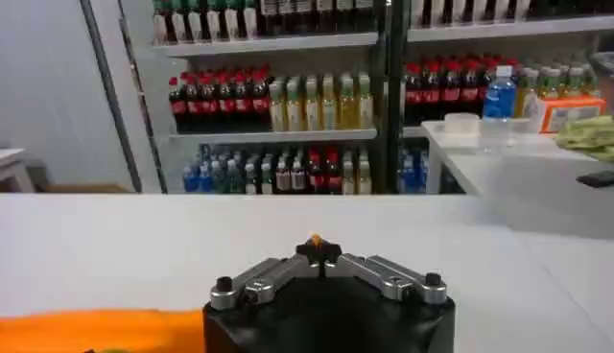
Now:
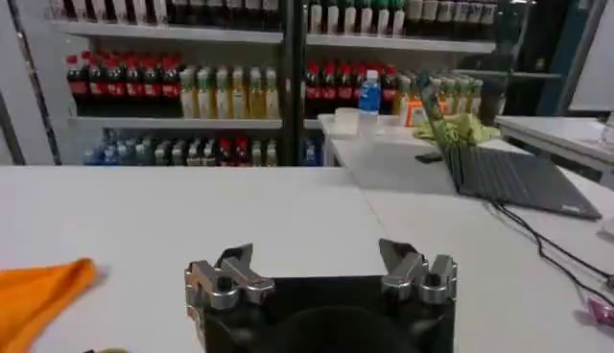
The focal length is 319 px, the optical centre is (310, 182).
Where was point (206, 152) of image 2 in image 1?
[295, 165]
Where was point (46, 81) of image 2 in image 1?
[154, 102]
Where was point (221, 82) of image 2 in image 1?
[310, 92]
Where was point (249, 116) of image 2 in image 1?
[341, 126]
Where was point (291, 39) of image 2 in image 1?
[388, 38]
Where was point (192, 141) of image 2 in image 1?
[281, 154]
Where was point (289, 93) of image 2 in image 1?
[386, 99]
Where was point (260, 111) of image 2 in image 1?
[352, 120]
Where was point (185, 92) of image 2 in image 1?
[275, 105]
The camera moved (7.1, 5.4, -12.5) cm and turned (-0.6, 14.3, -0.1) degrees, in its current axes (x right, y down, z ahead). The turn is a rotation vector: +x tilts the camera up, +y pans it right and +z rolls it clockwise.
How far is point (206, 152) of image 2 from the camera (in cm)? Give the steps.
Match in image 1: (295, 165)
Lens distortion: small
Without the rotation = (295, 165) rotated by (0.6, -14.3, 0.1) degrees = (213, 161)
Disparity in y = 161 - 152 = 9 px, too small to triangulate
Depth by eye ~ 144.2 cm
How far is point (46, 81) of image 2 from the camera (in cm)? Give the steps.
Match in image 1: (154, 102)
Lens distortion: small
Without the rotation = (154, 102) rotated by (0.6, -14.3, 0.1) degrees = (38, 83)
Disparity in x = 38 - 46 = -8 px, too small to triangulate
Depth by eye ~ 174.8 cm
